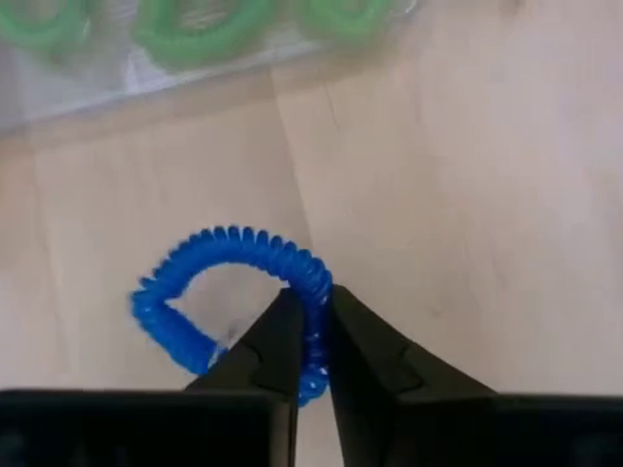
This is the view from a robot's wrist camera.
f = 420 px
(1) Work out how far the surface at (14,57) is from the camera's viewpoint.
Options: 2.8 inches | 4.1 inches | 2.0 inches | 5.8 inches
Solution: 5.8 inches
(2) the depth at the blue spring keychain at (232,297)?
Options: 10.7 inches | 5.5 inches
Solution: 5.5 inches
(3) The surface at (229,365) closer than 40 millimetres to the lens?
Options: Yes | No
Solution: No
